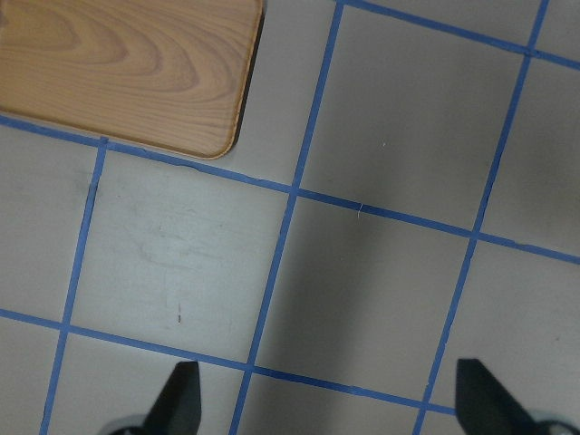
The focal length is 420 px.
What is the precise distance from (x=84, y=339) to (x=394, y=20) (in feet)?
1.833

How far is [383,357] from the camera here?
554mm

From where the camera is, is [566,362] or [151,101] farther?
[566,362]

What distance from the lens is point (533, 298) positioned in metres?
0.555

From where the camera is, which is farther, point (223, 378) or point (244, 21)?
point (223, 378)

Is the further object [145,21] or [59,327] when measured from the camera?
[59,327]

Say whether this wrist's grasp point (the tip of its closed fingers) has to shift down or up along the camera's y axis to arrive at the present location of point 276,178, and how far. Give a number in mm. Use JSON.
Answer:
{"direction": "up", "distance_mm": 107}

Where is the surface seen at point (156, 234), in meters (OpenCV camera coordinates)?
(-0.173, 0.022, 0.527)

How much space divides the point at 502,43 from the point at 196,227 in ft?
1.462

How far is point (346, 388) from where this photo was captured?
0.557 m

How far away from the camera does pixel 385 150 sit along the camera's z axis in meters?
0.528

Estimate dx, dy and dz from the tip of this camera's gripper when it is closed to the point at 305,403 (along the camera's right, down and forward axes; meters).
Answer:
(0.004, 0.190, 0.396)

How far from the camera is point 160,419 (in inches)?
4.39

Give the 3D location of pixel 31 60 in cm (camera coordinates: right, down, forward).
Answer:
(-31.4, -18.7, 49.9)

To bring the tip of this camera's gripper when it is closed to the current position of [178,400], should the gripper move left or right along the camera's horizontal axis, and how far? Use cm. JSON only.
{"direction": "left", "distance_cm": 4.5}

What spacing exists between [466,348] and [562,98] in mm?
345

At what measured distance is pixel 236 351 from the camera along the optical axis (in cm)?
54.6

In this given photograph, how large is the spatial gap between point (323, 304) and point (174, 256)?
0.200 m

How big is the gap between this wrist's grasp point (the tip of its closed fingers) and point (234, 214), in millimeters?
383

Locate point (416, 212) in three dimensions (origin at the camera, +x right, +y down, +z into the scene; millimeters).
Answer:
(157, -5, 537)

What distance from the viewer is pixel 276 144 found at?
0.522 m

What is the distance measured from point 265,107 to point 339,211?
160 millimetres

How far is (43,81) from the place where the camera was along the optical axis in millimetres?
502

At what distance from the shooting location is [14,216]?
0.518 meters

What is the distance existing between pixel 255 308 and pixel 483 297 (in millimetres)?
300
